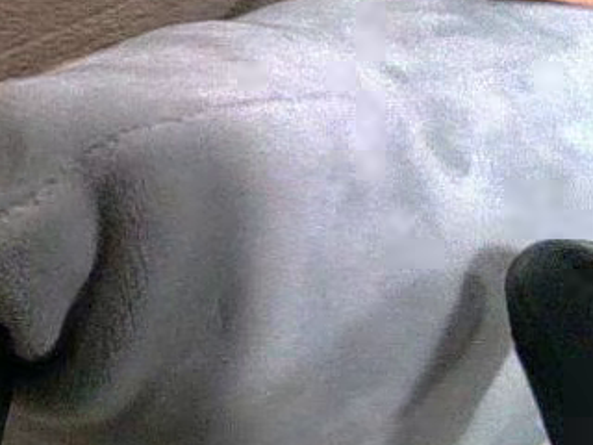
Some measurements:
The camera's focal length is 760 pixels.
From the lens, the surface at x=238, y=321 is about 8 centimeters away.
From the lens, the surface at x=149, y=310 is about 8 centimeters away.
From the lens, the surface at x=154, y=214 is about 8 centimeters away.
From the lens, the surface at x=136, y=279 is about 8 centimeters away.
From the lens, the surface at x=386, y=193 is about 10 centimeters away.
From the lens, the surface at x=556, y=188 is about 13 centimeters away.
